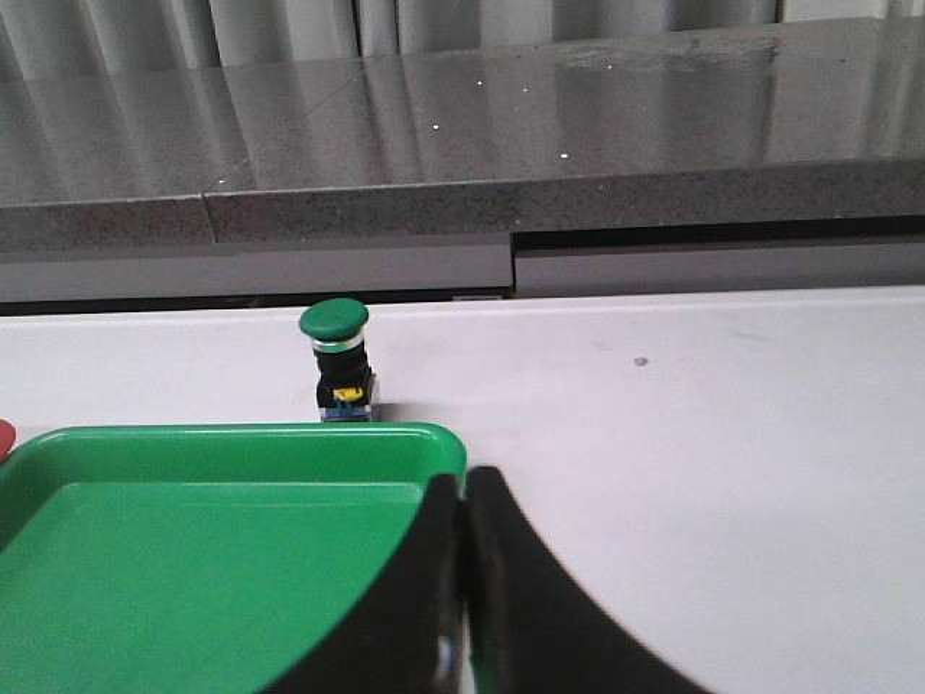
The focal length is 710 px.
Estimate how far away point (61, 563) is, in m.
0.353
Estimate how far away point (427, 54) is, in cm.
100.6
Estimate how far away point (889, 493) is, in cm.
34.7
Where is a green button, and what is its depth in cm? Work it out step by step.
Position in the image: (336, 318)
Edges: (301, 319), (367, 319)
Size in pixels = 367 − 301 = 66 px
True size ≈ 3.6 cm
Depth = focal length × true size ÷ size in pixels = 710 × 3.6 ÷ 66 = 38.7 cm
